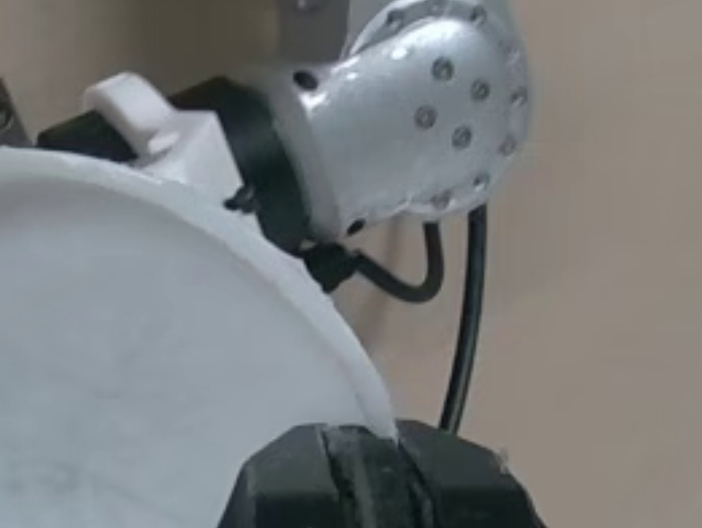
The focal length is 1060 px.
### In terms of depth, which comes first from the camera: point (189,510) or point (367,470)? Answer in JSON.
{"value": "point (367,470)"}

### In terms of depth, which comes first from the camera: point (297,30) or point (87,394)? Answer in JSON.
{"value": "point (87,394)"}

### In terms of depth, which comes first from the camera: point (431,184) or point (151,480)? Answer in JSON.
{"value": "point (151,480)"}

